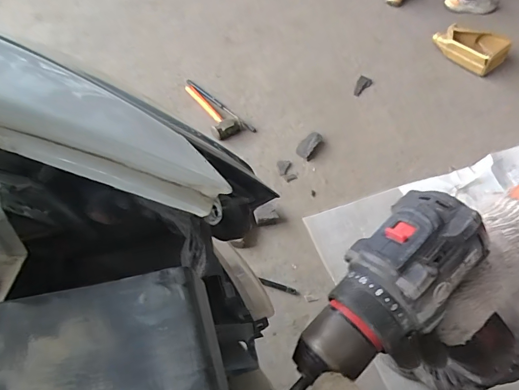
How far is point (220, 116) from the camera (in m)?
1.491
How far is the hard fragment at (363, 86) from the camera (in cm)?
168.6
